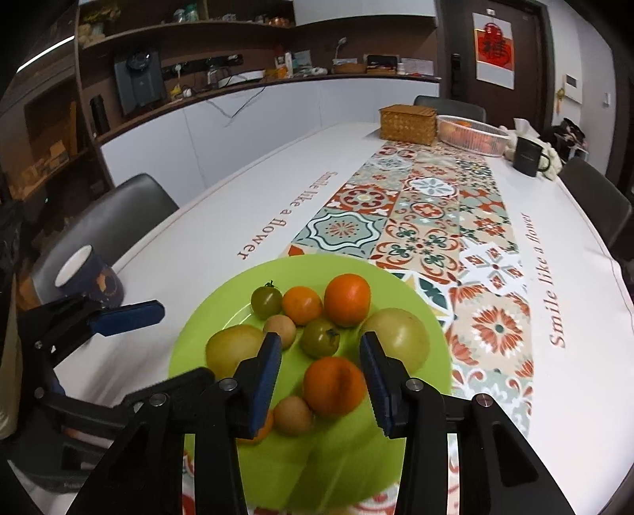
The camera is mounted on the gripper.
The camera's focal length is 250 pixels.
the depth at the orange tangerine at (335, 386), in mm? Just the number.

131

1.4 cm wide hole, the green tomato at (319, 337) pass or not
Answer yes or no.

no

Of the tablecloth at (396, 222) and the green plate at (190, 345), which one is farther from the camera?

tablecloth

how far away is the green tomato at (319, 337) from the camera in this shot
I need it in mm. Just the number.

173

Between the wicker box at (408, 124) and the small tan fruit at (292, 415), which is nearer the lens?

small tan fruit

